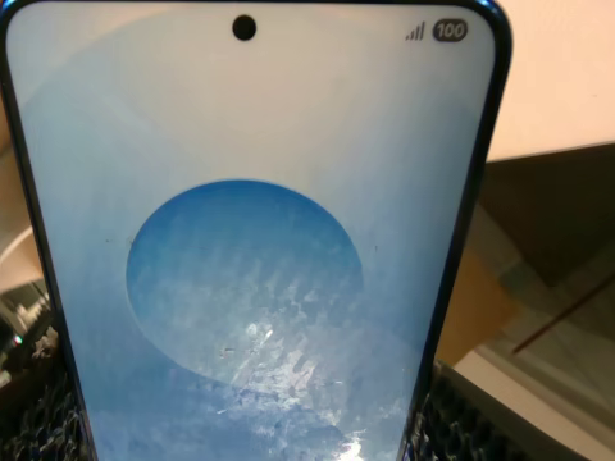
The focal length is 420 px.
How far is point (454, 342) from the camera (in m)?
0.934
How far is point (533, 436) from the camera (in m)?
0.070
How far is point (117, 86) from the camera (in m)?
0.065
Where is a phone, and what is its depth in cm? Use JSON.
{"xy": [253, 136], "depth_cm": 6.7}
